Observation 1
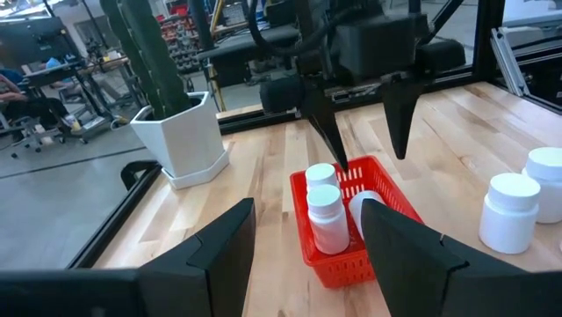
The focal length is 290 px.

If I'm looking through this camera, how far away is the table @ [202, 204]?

18.5 inches

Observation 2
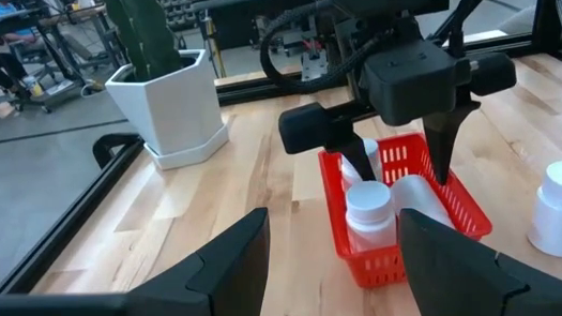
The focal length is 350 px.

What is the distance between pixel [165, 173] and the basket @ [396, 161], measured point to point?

13.1 inches

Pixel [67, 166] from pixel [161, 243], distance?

101.8 inches

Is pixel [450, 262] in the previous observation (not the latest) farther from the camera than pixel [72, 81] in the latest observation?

No

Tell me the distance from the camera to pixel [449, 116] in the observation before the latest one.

20.7 inches

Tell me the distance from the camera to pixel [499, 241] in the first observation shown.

10.6 inches

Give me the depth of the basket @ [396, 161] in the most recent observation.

15.0 inches

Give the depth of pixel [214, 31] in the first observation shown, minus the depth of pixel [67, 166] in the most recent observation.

-59.8 inches

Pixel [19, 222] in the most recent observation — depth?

82.2 inches

